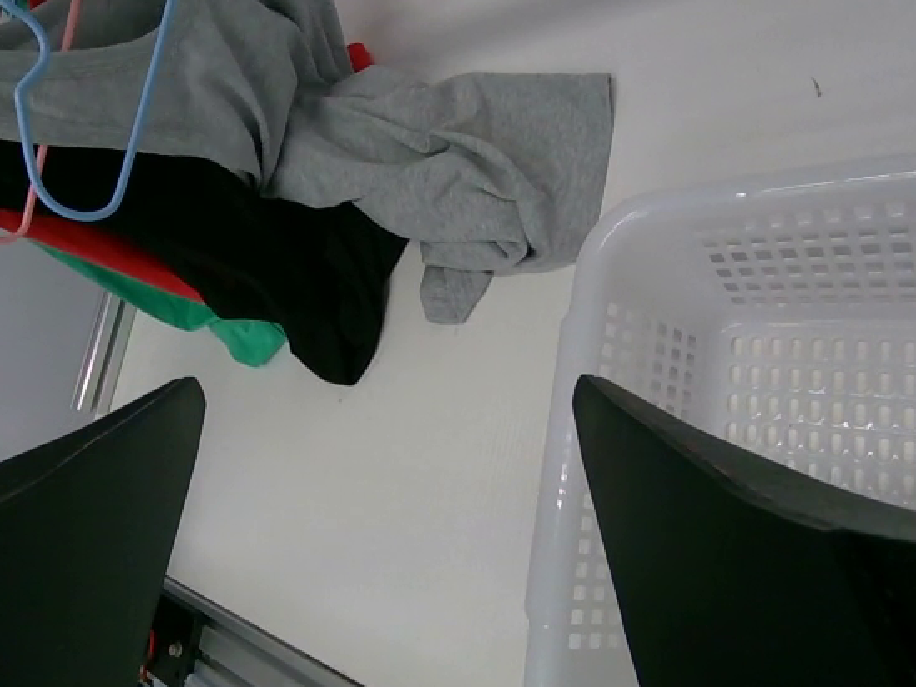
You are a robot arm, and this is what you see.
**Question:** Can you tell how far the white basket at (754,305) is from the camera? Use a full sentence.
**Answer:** The white basket is at a depth of 34.4 cm.

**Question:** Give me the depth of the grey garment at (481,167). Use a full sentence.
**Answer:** The distance between the lens and the grey garment at (481,167) is 47.1 cm.

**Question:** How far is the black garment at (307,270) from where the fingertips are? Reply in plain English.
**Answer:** Distance from the fingertips to the black garment at (307,270): 40.3 cm.

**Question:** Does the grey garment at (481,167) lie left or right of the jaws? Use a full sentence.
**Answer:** To reach the grey garment at (481,167), the hand has to go right.

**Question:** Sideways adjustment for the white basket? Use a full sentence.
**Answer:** To line the gripper up with the white basket, it needs to move 19.4 cm to the right.

